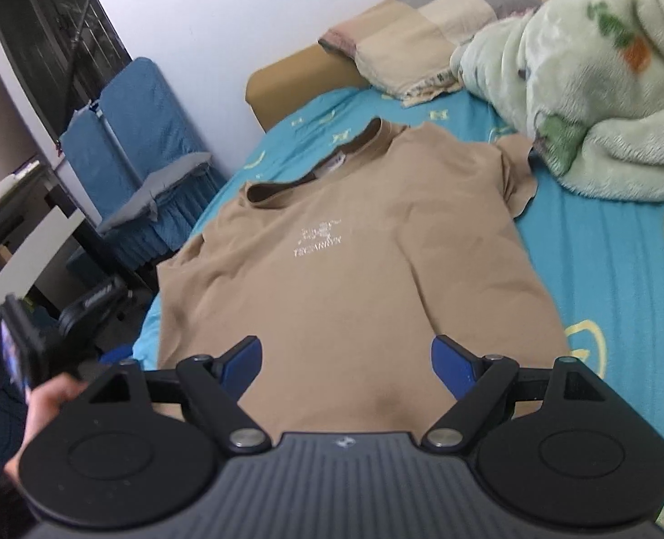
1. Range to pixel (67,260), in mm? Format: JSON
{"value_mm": 1211}
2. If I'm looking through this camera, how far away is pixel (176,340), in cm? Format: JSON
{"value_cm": 38.0}
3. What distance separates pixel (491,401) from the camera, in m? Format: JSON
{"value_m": 0.068}
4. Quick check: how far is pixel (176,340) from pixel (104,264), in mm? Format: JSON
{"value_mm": 609}
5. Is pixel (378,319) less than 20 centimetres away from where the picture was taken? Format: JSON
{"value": false}
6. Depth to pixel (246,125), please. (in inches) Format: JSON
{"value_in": 46.5}
